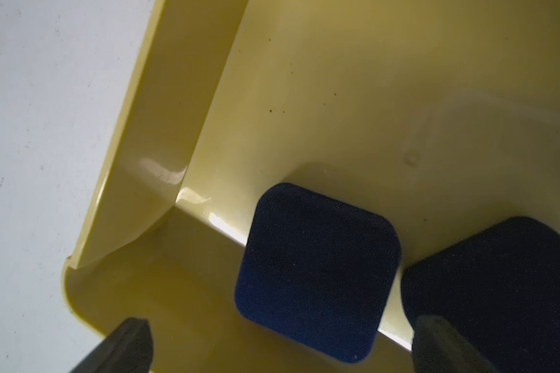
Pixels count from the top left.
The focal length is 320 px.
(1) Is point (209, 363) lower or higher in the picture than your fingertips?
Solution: lower
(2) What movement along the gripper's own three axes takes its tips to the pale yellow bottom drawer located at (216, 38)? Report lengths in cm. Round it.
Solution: 3cm left, then 6cm up, then 8cm forward
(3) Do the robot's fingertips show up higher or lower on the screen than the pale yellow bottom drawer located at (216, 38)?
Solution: lower
